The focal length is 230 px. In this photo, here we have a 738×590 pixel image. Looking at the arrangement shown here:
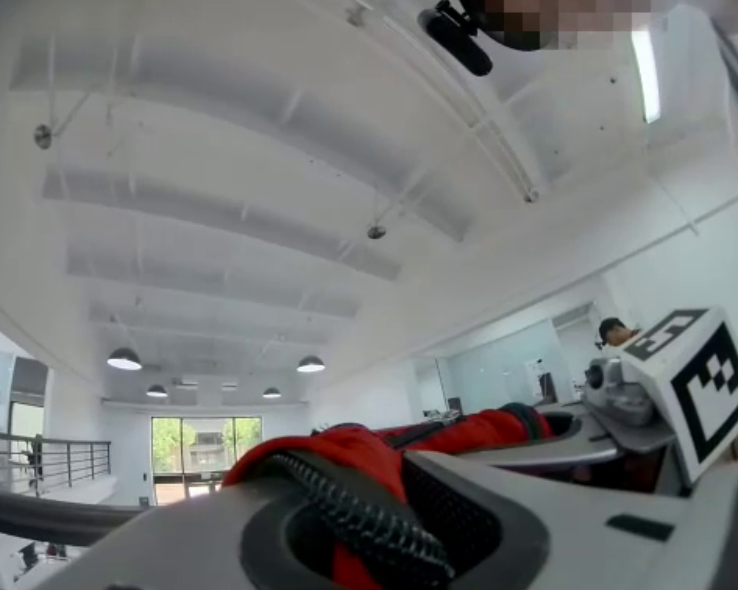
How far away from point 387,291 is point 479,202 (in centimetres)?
253.2

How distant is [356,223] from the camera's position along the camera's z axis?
11.771 ft

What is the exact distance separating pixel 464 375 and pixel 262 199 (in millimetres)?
5452

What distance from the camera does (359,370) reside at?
529.1 centimetres

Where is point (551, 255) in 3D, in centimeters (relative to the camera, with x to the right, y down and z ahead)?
(242.8, -62.1, 270.0)

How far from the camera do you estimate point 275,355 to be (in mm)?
6294

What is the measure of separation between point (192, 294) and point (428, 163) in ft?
14.267

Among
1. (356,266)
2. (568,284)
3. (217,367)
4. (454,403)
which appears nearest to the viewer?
(568,284)

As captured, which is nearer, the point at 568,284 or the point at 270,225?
the point at 568,284

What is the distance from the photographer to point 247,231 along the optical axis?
10.538 ft

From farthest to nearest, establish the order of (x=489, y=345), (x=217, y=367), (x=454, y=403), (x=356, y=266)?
1. (x=217, y=367)
2. (x=489, y=345)
3. (x=356, y=266)
4. (x=454, y=403)

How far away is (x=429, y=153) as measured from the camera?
2564 mm

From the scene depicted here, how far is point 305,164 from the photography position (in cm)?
258.4

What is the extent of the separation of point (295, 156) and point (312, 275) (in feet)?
7.714

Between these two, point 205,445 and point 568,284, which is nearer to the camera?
point 568,284

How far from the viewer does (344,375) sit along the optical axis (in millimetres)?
5658

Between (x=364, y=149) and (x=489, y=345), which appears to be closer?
(x=364, y=149)

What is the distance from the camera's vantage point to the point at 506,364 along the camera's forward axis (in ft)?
15.063

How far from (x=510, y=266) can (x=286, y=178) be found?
323.4 centimetres

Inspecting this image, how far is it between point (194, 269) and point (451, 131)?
4.344 m

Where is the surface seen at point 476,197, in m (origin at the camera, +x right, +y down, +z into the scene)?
(1.523, -1.456, 3.183)

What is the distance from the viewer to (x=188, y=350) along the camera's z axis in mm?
5284

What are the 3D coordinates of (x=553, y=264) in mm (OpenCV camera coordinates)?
(2429, -490, 2667)
